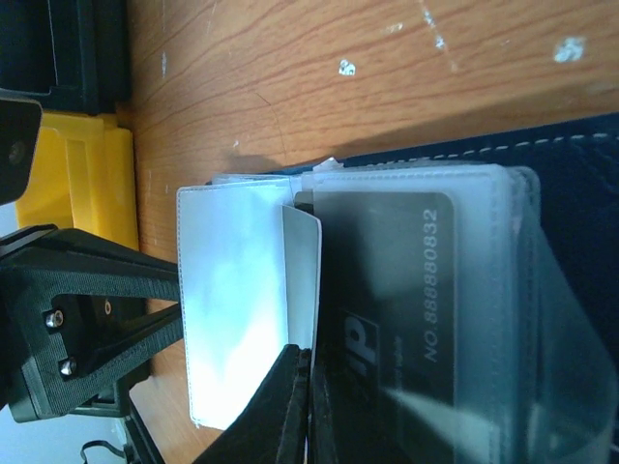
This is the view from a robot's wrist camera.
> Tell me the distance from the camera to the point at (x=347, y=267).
8.0cm
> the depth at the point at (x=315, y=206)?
8.9cm
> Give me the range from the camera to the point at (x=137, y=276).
14.8cm
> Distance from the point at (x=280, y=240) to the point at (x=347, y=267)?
3.4cm
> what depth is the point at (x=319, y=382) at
7.0cm
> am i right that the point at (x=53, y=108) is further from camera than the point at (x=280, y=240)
Yes
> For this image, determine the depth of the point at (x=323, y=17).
10.2cm
